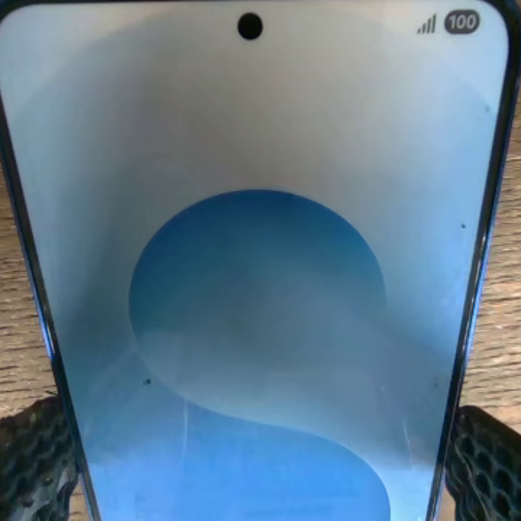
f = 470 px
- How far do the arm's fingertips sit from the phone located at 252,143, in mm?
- 57 mm in a straight line.
